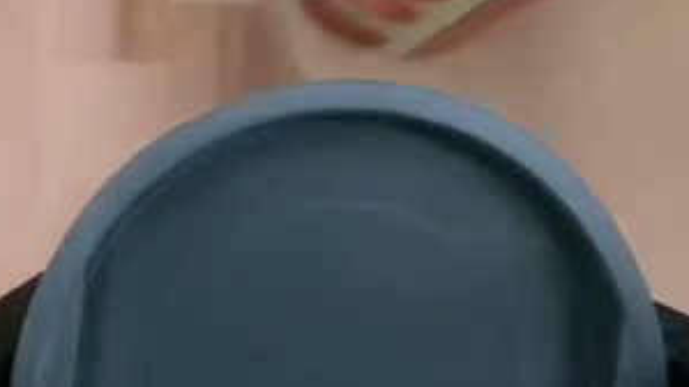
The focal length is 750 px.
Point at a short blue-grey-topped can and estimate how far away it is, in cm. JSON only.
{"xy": [337, 369], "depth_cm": 7.8}
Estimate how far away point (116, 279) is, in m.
0.077
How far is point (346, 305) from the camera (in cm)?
7.8
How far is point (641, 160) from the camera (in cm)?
17.0
